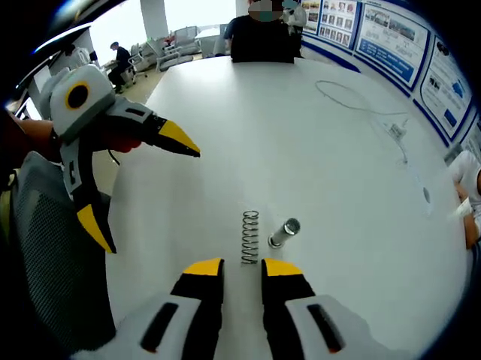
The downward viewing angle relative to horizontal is 59 deg.
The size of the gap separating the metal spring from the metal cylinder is 1.0 cm.
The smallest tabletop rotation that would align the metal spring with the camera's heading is 5 deg.
